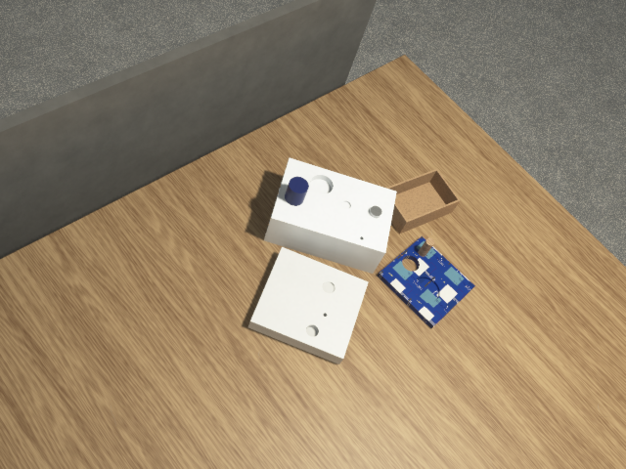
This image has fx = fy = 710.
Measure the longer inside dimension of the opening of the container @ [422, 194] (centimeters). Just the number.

11.0

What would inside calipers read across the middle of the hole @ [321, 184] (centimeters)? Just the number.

3.7

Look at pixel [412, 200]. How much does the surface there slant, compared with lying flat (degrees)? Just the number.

0

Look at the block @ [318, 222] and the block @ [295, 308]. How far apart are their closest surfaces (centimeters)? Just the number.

1.6

